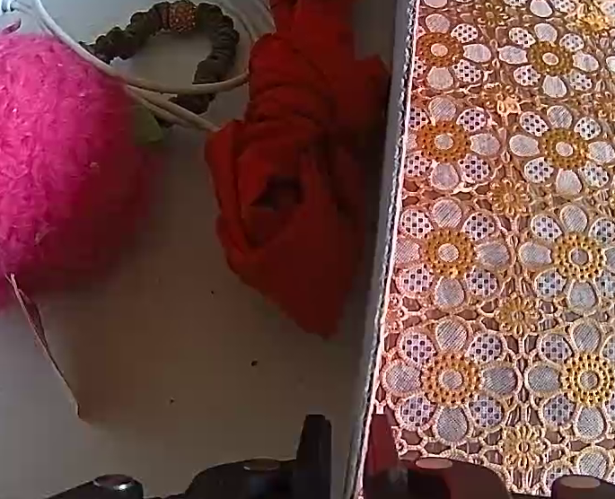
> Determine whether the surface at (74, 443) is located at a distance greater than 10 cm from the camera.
Yes
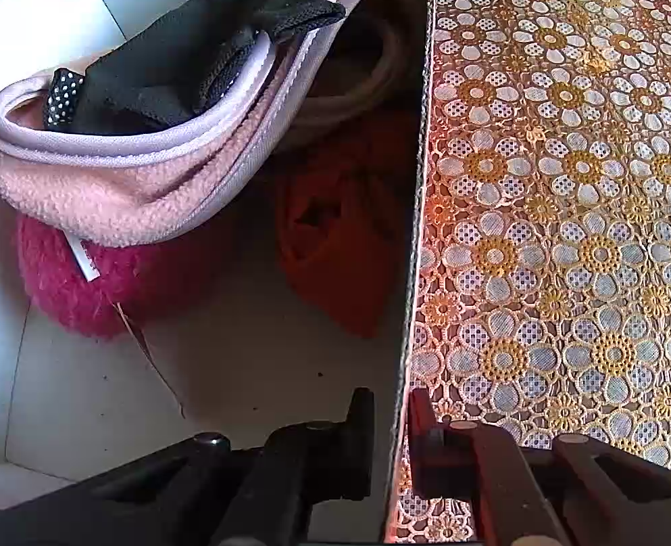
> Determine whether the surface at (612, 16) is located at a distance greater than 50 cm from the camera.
No
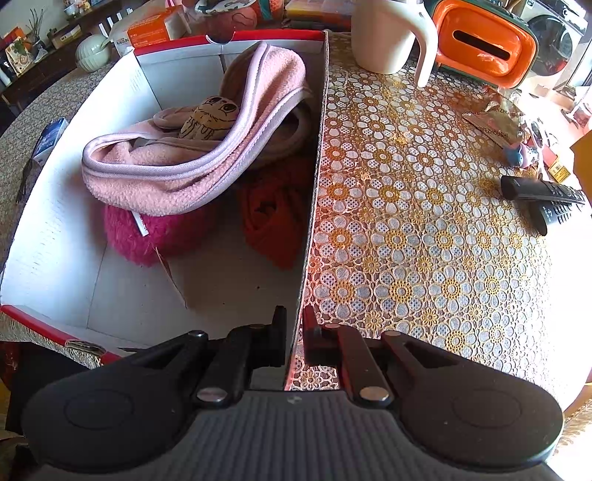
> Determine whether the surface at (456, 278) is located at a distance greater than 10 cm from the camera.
Yes
